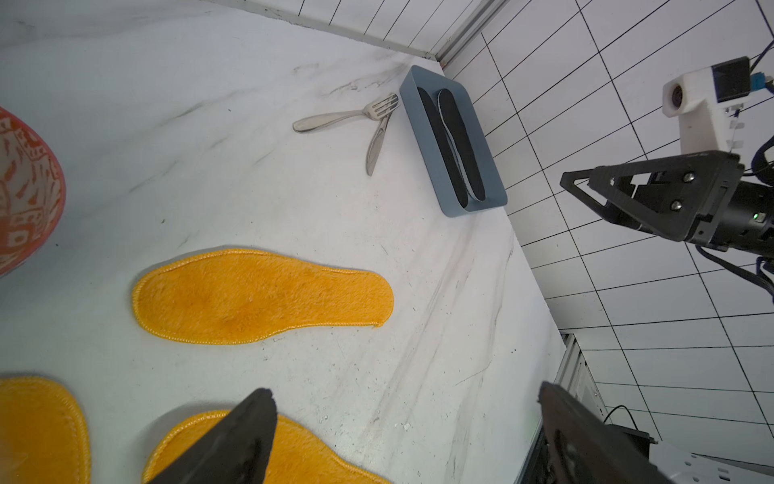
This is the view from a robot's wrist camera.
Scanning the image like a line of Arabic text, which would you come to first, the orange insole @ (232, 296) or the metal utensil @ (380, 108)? The metal utensil.
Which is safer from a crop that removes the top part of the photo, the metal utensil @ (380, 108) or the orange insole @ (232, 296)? The orange insole.
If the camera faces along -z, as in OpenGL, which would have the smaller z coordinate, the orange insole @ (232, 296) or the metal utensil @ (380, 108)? The metal utensil.
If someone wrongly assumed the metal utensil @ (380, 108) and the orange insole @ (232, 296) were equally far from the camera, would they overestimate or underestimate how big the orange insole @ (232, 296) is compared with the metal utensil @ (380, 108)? Overestimate.
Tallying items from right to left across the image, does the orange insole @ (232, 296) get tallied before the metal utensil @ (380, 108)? No.
